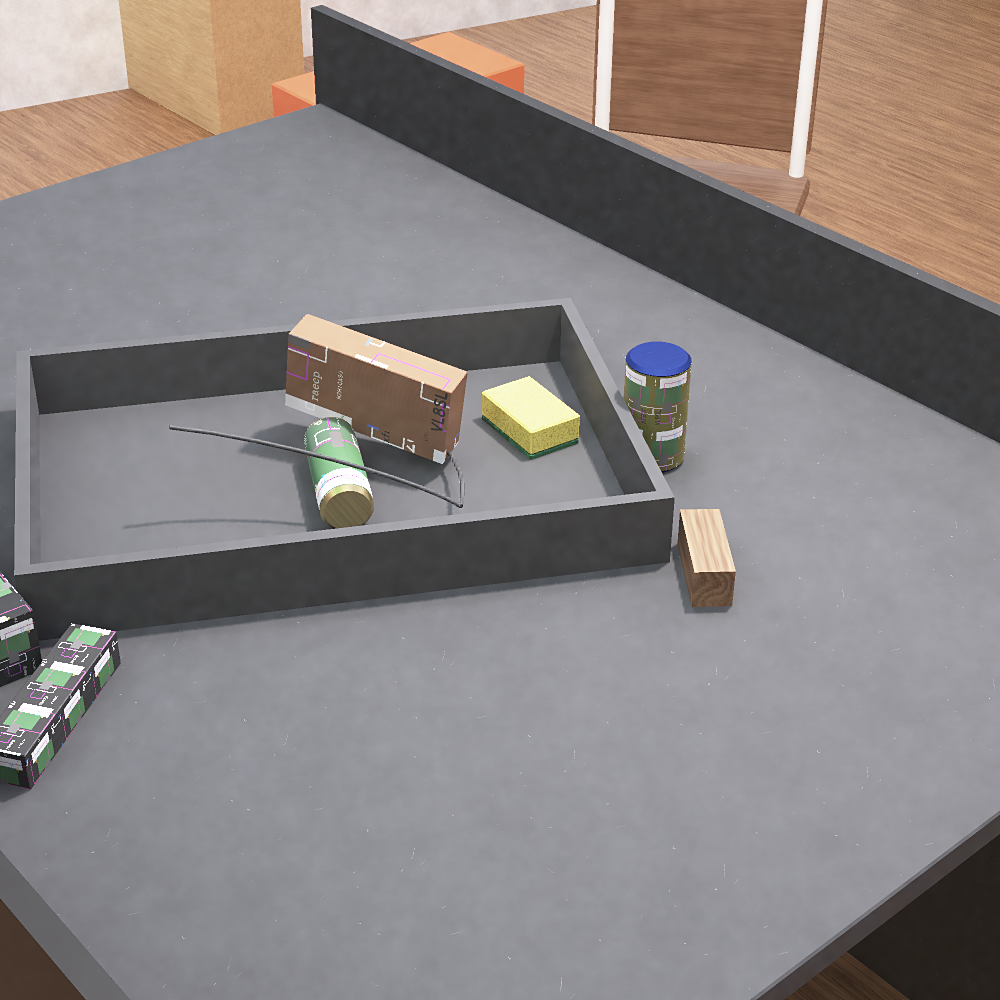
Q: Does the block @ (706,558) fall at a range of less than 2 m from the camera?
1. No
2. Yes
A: 2.
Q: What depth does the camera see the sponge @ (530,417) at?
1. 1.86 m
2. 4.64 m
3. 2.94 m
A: 1.
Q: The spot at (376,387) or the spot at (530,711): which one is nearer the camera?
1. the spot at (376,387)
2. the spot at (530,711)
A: 2.
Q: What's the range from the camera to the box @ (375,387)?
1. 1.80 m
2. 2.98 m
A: 1.
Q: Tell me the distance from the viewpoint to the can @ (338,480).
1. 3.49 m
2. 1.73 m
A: 2.
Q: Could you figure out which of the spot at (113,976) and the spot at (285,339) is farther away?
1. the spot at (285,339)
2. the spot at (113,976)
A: 1.
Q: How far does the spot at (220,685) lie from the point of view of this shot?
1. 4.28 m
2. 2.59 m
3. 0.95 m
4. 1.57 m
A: 4.
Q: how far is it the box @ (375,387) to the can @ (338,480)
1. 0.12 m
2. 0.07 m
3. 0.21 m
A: 1.
